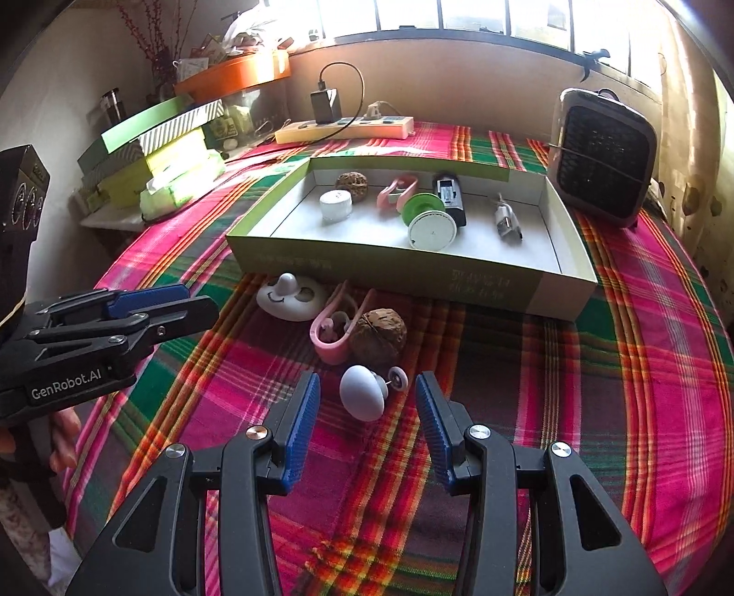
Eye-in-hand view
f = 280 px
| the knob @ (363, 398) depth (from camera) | 0.112 m |
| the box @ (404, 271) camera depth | 0.157 m |
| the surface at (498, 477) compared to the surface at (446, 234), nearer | The surface at (498, 477) |
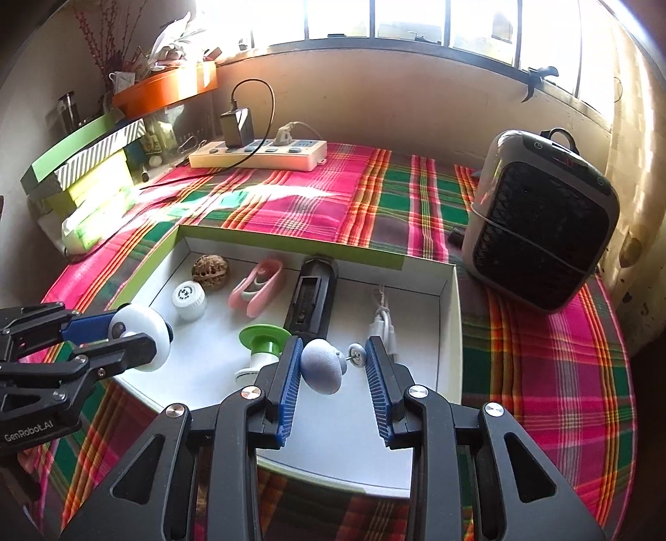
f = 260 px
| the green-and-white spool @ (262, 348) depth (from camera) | 0.138 m |
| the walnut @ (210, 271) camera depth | 0.183 m |
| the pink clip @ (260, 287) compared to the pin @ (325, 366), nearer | The pin |
